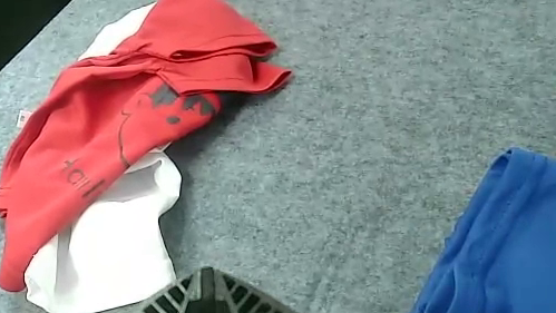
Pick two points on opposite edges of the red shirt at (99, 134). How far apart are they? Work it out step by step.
Real span ~ 24.9 cm
Opposite edges: (0, 213), (245, 19)
Span in the image = sqrt((245 - 0)**2 + (213 - 19)**2) = 313 px
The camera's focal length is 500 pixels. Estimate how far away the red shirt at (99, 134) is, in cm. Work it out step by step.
Depth = focal length * real span / span in the image = 500 * 24.9 / 313 = 39.8 cm
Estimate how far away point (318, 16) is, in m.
0.46
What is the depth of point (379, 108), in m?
0.38
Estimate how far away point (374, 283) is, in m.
0.30
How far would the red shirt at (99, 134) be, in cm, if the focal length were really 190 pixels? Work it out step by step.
Depth = focal length * real span / span in the image = 190 * 24.9 / 313 = 15.1 cm
